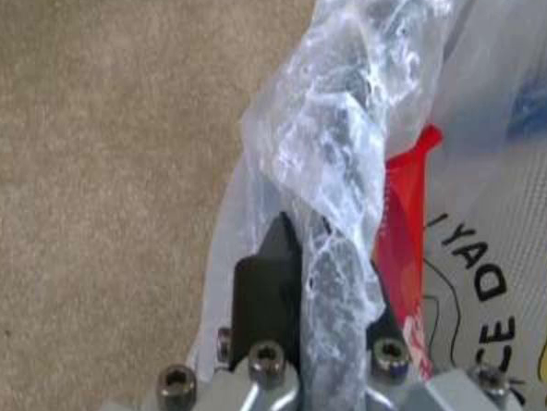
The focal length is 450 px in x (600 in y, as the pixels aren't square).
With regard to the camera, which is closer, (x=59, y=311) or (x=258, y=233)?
(x=258, y=233)

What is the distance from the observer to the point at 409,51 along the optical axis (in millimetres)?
132

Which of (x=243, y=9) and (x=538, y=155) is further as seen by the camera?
(x=243, y=9)

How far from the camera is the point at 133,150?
0.540 metres

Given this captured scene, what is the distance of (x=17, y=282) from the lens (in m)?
0.437

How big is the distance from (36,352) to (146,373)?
0.350 ft

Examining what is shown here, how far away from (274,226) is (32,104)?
478 millimetres

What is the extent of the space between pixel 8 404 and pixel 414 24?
0.428 metres

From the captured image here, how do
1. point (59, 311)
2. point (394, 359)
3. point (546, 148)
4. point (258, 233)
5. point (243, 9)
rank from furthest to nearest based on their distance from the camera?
point (243, 9) → point (59, 311) → point (546, 148) → point (258, 233) → point (394, 359)

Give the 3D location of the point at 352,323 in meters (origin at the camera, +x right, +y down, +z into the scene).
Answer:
(0.018, 0.020, 0.103)

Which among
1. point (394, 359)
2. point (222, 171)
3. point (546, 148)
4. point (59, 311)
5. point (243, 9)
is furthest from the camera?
point (243, 9)

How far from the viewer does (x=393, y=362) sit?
0.328 feet

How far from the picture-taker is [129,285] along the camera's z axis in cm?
47.9

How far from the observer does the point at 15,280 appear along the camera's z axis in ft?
1.433

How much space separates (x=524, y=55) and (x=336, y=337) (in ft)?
0.505

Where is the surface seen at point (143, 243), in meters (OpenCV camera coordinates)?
(-0.147, 0.033, 0.502)

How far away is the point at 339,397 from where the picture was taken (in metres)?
0.100

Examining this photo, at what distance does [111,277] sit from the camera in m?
0.475

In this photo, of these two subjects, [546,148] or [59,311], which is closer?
[546,148]

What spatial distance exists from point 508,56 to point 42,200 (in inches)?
17.62

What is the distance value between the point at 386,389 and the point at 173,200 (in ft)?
1.514

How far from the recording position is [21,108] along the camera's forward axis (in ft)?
1.661

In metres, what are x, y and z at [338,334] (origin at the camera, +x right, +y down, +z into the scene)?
(0.015, 0.022, 0.103)
